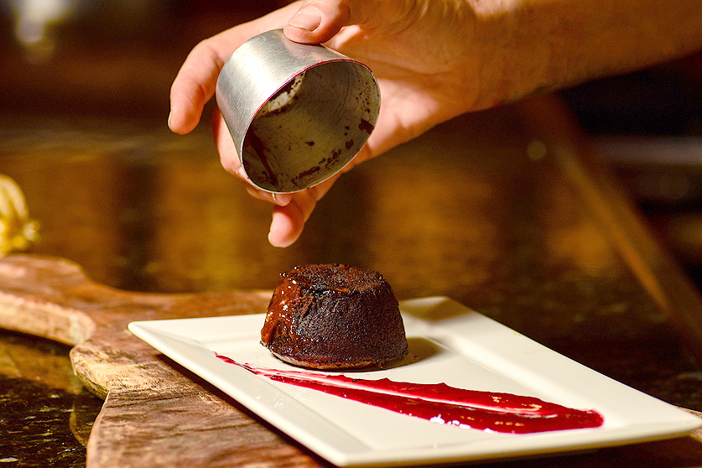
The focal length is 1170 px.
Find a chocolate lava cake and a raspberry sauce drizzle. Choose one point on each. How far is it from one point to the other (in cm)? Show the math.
Chocolate lava cake: pixel (333, 318), depth ≈ 57.9 cm
Raspberry sauce drizzle: pixel (441, 401), depth ≈ 52.0 cm
Difference in the image plane ≈ 5.9 cm
Depth difference = 57.9 - 52.0 = 5.9 cm
Straight-line distance = √(difference in the image plane² + depth difference²) = √(5.9² + 5.9²) = 8.3 cm
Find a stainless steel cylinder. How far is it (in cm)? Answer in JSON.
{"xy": [295, 110], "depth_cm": 60.6}
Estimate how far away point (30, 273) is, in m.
0.734
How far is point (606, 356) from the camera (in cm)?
63.9
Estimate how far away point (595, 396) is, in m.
0.508
